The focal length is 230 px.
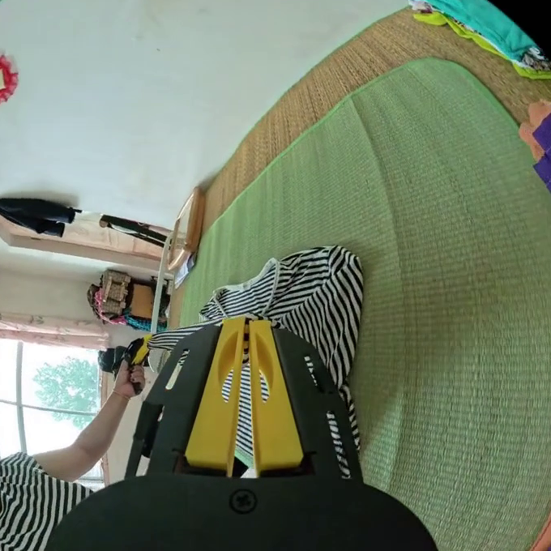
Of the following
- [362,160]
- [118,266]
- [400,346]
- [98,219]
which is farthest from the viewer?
[118,266]

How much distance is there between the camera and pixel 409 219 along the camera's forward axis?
282 millimetres

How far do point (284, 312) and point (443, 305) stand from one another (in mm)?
275

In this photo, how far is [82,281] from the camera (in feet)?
8.061

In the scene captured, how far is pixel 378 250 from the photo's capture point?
31.3 cm

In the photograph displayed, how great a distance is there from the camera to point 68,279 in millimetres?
2332

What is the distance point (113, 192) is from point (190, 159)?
56.7 centimetres

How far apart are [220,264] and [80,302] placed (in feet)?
9.808

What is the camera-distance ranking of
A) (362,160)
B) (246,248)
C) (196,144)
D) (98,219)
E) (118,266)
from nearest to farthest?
1. (362,160)
2. (246,248)
3. (196,144)
4. (98,219)
5. (118,266)

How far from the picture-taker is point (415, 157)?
11.32 inches

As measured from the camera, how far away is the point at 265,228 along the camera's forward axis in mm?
584

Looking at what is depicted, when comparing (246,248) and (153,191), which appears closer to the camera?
(246,248)

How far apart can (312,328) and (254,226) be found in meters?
0.369

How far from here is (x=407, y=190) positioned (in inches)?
11.42

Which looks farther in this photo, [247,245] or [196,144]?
[196,144]

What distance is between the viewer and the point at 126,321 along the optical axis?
2.384 meters

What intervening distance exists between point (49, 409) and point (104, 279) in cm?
230.3

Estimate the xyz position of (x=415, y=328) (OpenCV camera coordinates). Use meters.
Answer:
(0.167, 0.054, 0.241)

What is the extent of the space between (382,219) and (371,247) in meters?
0.045

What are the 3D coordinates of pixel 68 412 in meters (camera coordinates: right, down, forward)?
(-3.063, 1.887, 1.997)

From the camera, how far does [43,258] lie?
1715 mm

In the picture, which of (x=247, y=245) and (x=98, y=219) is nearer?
(x=247, y=245)

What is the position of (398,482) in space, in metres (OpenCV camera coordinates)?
(0.159, 0.226, 0.174)
